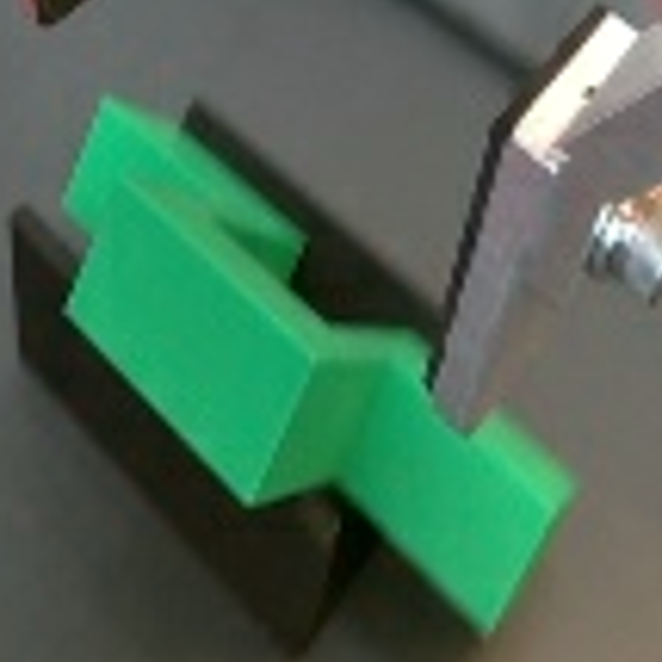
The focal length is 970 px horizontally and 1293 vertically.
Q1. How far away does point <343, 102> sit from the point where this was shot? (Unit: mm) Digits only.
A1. 410

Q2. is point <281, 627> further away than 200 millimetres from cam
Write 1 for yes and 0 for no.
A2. 1

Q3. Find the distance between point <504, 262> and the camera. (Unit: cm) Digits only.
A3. 11.5

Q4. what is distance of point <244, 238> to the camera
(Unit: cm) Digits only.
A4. 28.1

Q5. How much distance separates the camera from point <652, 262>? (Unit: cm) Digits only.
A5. 11.6

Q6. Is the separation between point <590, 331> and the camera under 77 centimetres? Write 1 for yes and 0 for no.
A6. 1

